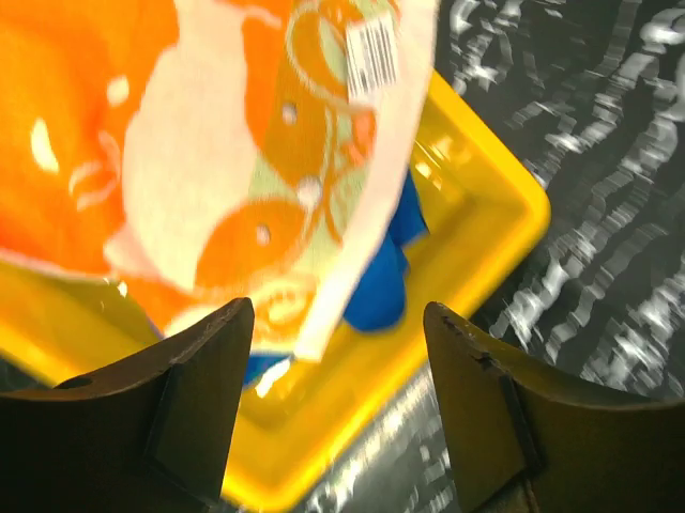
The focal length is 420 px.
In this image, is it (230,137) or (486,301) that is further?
(486,301)

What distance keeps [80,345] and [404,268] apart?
0.190 meters

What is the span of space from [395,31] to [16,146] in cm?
20.3

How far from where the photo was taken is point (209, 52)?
0.642ft

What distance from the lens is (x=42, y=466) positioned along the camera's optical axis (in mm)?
52

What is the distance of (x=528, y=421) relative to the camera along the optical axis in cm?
6.9

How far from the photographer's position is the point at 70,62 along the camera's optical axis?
21.2cm

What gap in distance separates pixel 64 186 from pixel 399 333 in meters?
0.202

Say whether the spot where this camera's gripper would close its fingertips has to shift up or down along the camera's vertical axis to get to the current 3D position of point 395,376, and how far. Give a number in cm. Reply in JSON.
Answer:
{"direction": "down", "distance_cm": 4.7}

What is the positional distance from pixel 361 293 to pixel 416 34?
142 millimetres

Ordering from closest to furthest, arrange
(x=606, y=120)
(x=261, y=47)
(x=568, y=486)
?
1. (x=568, y=486)
2. (x=261, y=47)
3. (x=606, y=120)

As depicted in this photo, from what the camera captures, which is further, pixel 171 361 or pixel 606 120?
pixel 606 120

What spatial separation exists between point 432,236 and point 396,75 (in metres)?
0.117

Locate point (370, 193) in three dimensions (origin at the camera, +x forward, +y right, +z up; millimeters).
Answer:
(217, 14, 34)

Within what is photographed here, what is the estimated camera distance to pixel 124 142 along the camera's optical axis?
213 millimetres

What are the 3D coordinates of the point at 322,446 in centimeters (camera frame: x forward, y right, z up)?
(24.0, -1.2, -10.8)

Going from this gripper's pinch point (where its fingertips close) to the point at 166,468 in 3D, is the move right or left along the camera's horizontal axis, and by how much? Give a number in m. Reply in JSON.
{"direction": "left", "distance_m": 0.032}

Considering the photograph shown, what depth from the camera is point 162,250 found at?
8.49 inches

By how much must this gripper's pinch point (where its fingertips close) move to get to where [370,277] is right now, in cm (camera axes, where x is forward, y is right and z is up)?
(9.9, 1.8, 0.9)

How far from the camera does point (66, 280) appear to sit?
0.248 metres

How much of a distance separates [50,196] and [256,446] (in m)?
0.184

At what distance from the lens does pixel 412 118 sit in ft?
0.684

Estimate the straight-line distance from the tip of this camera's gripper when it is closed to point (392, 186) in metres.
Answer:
0.094

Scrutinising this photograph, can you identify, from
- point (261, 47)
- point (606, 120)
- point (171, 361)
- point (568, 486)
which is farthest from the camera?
point (606, 120)

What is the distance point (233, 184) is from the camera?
8.18 inches

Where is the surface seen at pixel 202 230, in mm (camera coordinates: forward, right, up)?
(214, -73, 16)
